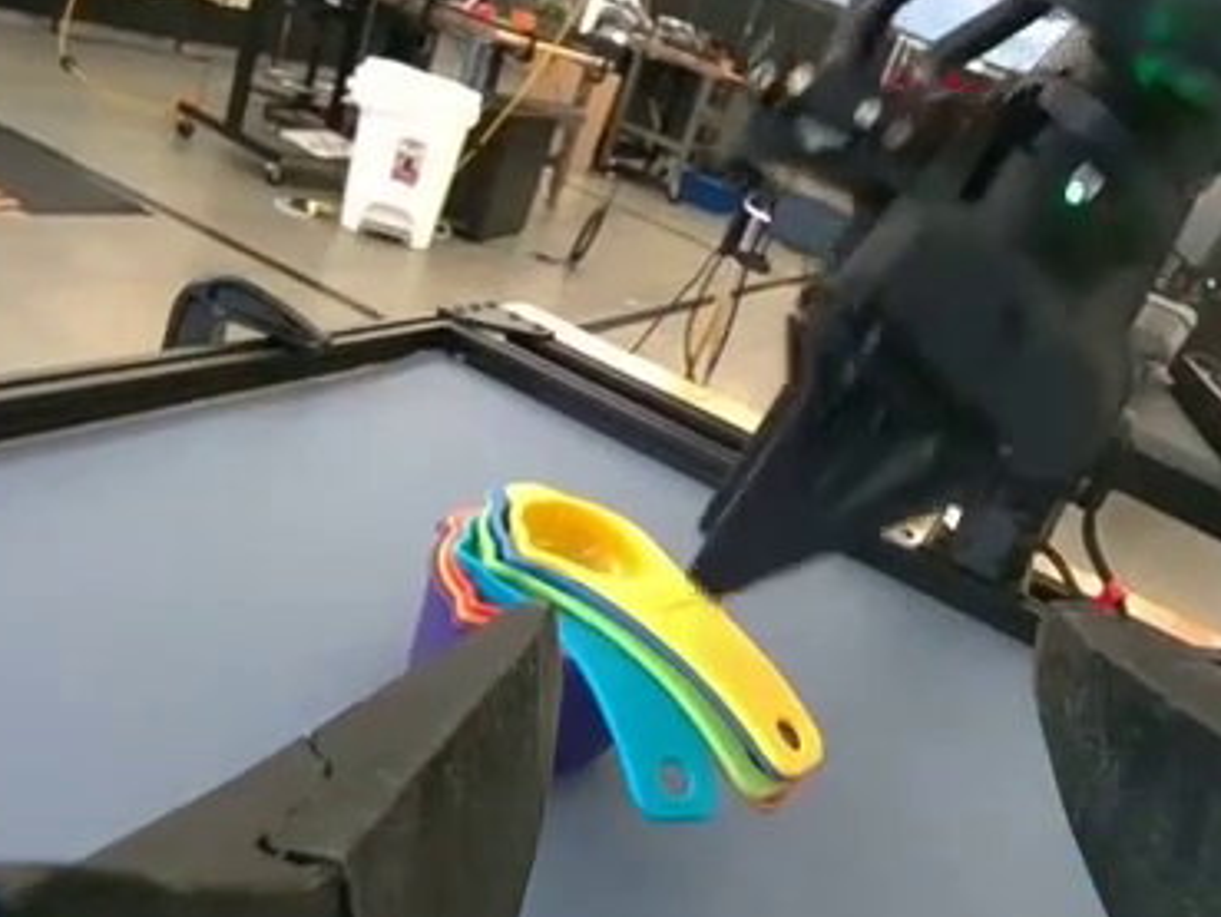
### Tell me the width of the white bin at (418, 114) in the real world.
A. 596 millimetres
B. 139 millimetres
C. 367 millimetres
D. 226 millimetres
C

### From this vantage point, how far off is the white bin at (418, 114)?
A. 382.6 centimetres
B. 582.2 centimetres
A

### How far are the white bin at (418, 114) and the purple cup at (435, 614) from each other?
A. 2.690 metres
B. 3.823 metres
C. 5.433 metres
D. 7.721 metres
B

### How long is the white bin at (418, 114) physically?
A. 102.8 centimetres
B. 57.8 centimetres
B

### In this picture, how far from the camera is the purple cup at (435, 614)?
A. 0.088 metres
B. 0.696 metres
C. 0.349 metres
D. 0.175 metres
C

